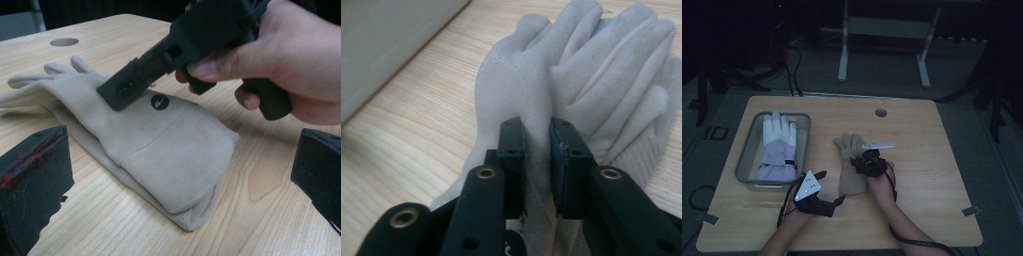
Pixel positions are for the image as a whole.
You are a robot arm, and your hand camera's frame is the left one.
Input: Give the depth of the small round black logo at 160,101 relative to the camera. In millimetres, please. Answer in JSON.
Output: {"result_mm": 190}
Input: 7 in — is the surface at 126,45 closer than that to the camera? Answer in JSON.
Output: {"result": false}
